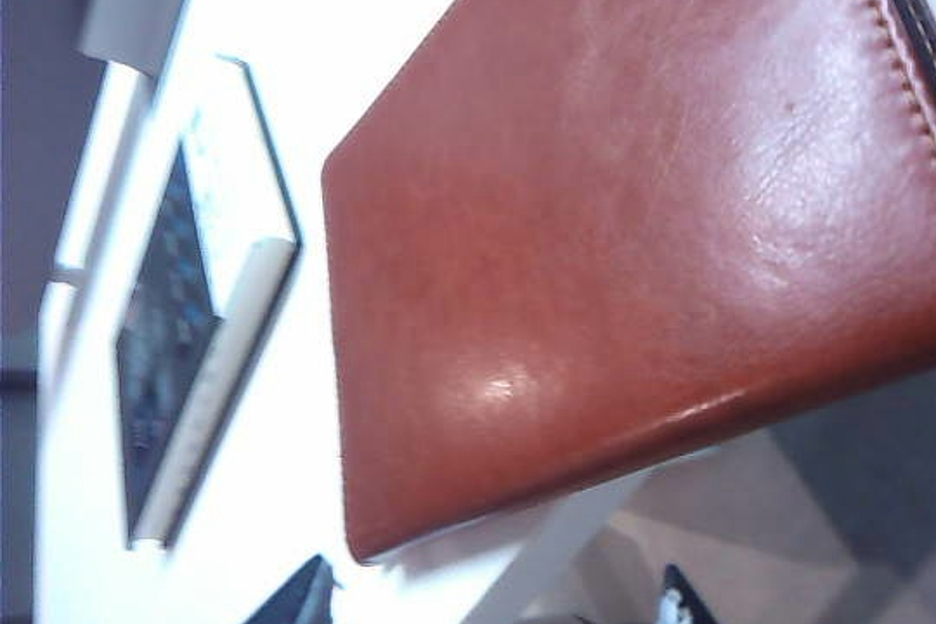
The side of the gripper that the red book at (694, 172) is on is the right.
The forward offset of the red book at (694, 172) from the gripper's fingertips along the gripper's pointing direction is 0.078 meters.
